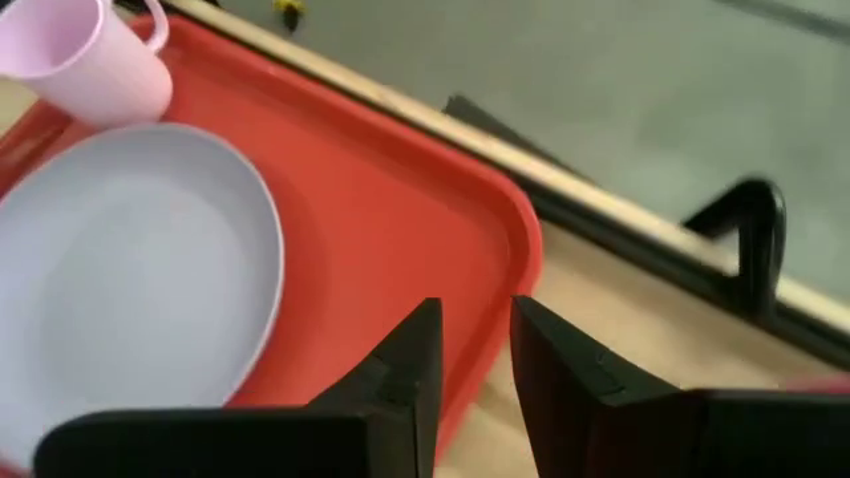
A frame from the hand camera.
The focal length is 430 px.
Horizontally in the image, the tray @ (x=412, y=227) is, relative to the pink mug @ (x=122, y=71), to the right.
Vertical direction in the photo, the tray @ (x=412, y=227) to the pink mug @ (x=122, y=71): up.
